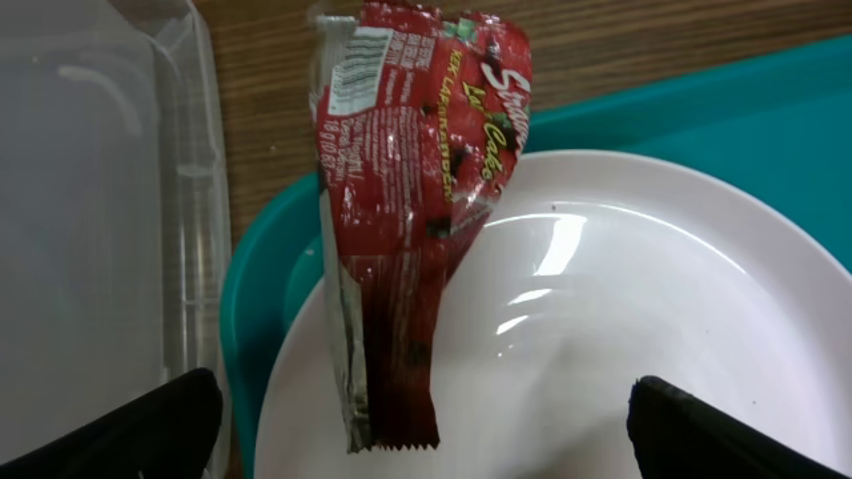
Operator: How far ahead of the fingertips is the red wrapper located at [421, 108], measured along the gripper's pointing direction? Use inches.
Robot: about 2.1 inches
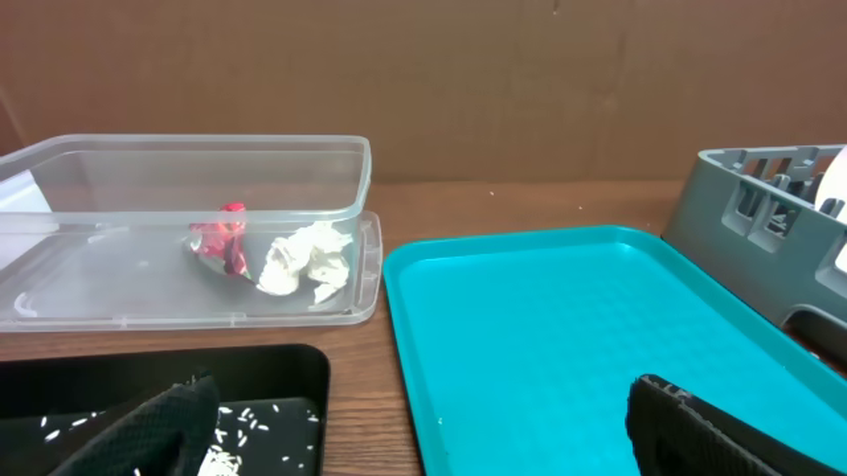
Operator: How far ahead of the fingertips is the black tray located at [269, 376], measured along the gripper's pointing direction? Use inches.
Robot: about 5.5 inches
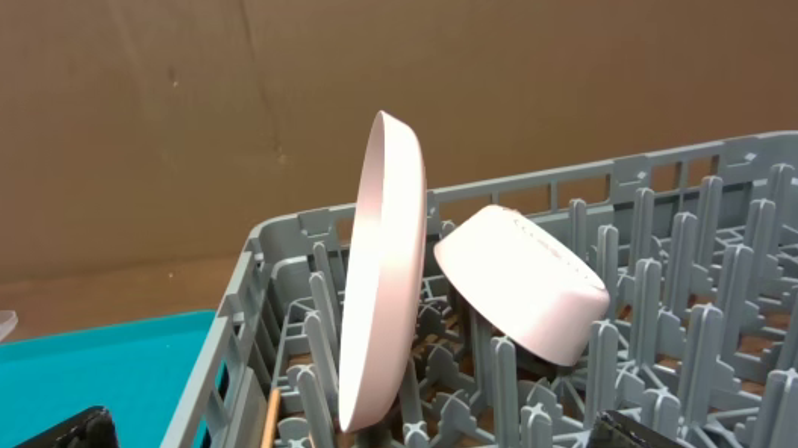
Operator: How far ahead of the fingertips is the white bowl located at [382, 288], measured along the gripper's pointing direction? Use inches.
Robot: about 4.3 inches
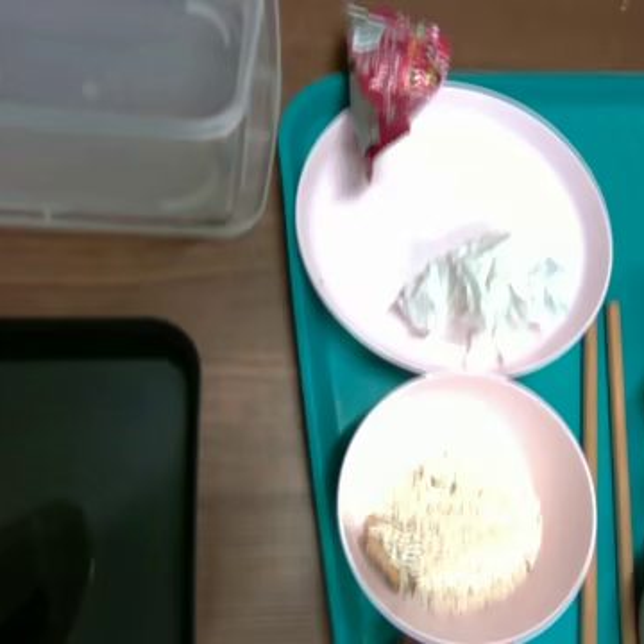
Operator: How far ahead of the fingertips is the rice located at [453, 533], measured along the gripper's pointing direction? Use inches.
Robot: about 5.4 inches
